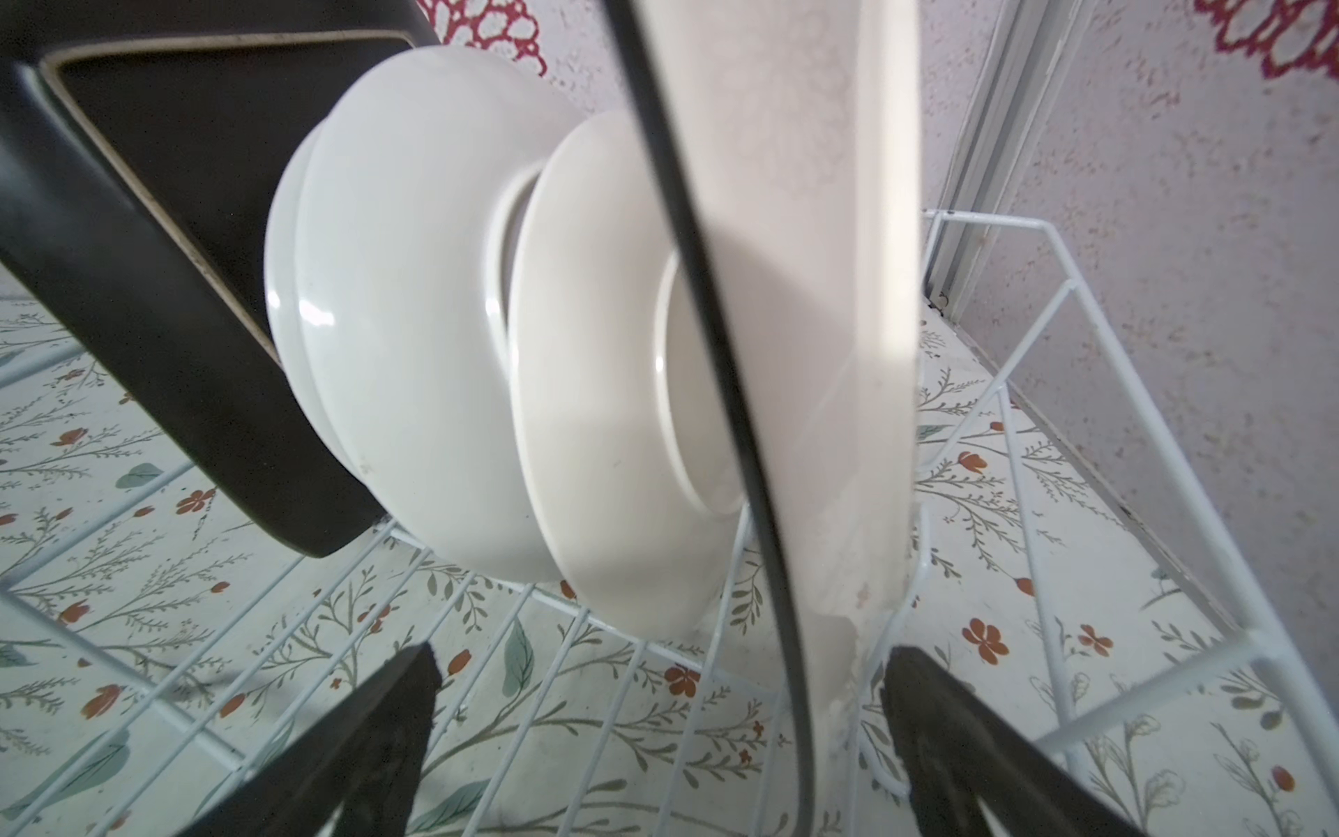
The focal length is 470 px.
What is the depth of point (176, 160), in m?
0.148
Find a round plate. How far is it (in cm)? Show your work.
Pixel: (434, 144)
Endpoints: (420, 539), (444, 47)
Apparent size = sqrt((444 - 420)**2 + (539 - 47)**2) = 493 px
Actual size ~ 14.5 cm
Depth = focal length * actual size / apparent size = 470 * 14.5 / 493 = 13.8 cm
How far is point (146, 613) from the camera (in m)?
0.209
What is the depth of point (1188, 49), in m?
0.272
